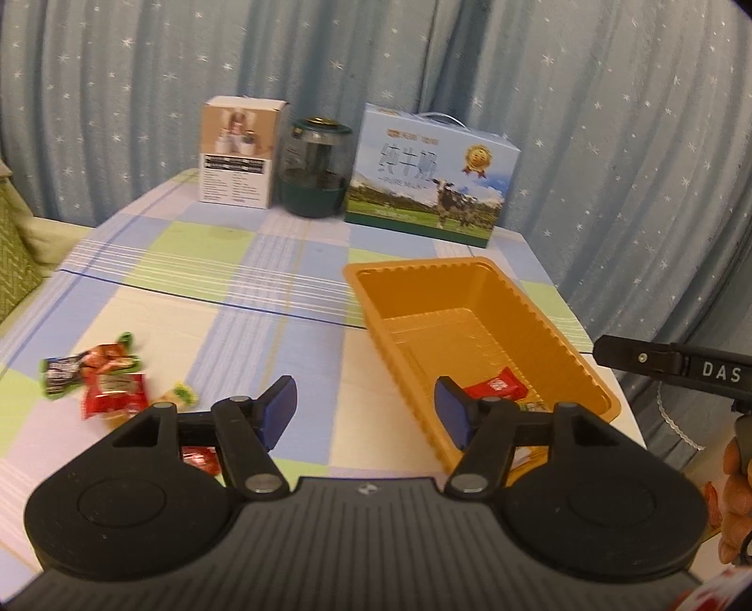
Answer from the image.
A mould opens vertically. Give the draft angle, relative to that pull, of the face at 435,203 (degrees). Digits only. 3
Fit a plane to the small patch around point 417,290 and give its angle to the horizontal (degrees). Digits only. 76
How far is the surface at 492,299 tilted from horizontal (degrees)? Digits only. 76
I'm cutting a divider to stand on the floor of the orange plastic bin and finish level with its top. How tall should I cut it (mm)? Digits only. 65
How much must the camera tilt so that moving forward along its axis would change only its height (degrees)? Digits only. 52
